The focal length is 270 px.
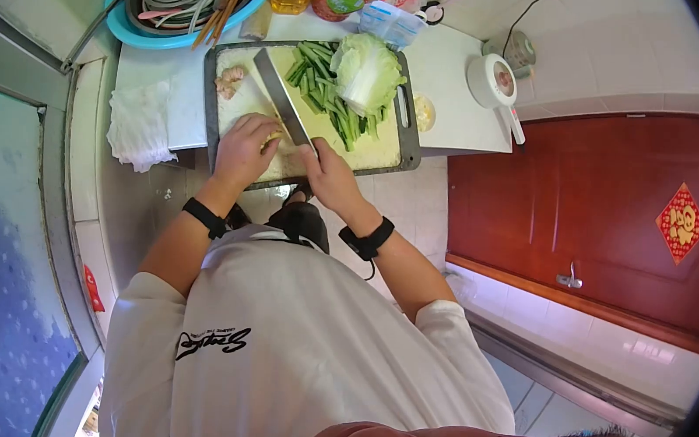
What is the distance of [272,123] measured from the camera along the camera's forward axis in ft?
1.348

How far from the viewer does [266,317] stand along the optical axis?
253mm

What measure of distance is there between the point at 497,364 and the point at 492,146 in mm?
992

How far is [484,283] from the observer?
139.8 cm

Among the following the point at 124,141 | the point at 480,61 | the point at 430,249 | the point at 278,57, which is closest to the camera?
the point at 124,141

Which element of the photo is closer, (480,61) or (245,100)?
(245,100)

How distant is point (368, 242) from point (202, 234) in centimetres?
24.6

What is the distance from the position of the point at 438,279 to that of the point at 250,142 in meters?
0.350

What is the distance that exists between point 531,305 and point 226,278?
137.1cm

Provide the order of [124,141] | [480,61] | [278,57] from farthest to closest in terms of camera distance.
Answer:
1. [480,61]
2. [278,57]
3. [124,141]

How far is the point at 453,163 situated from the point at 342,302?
149.5cm

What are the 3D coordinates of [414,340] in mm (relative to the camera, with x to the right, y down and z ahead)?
(76, 138, 277)

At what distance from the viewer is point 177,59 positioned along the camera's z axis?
345 millimetres

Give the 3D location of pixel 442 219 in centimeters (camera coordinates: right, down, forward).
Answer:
(57.7, 0.8, 159.9)

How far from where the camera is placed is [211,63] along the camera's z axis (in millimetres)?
367

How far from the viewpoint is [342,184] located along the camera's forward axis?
0.387 meters

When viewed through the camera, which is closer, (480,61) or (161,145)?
(161,145)

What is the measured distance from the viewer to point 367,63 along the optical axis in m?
0.408

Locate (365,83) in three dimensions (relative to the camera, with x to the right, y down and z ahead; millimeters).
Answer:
(30, -231, 419)

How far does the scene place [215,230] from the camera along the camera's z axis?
354mm

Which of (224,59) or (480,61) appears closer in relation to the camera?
(224,59)

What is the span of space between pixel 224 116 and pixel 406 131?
0.360 metres

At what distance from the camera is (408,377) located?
0.226 meters
